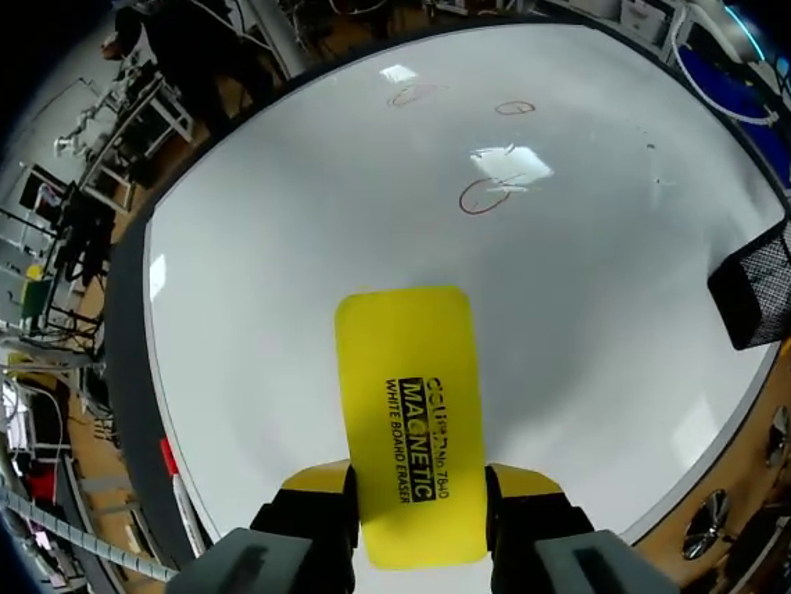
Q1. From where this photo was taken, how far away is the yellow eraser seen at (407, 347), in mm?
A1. Depth: 97 millimeters.

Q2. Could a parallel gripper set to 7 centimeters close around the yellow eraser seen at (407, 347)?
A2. Yep.

